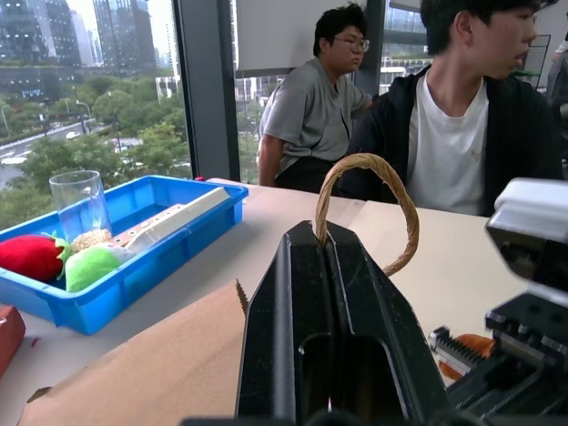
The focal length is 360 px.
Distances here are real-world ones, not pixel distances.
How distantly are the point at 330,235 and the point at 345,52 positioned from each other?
1.40 meters

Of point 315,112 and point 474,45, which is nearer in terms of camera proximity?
point 474,45

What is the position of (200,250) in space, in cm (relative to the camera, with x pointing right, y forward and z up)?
(-12.2, 52.4, -5.5)

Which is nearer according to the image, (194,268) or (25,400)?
(25,400)

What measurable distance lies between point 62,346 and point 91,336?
2.7cm

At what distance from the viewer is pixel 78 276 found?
0.38m

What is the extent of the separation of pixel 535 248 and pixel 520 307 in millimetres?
28

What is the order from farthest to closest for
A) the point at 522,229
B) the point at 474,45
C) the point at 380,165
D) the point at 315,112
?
the point at 315,112, the point at 474,45, the point at 522,229, the point at 380,165

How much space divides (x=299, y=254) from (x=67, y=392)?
26.0cm

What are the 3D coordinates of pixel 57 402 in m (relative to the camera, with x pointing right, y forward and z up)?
(-0.153, 0.241, -0.129)

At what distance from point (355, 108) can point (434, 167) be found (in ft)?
2.43

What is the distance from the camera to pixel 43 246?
0.42 meters

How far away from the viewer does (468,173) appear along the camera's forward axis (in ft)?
2.75

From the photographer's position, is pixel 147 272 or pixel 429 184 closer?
pixel 147 272

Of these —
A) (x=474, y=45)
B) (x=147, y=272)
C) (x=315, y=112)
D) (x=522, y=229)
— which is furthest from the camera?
(x=315, y=112)

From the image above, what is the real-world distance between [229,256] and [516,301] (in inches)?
15.79

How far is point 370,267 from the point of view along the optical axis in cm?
7.2

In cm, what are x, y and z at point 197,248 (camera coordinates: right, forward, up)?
(-12.4, 51.6, -5.0)

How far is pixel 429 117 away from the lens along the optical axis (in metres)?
0.84

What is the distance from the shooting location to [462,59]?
2.572ft

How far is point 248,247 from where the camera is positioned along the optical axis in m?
0.55

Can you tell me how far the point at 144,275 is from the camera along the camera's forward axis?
0.42m

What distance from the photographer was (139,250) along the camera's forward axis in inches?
16.89
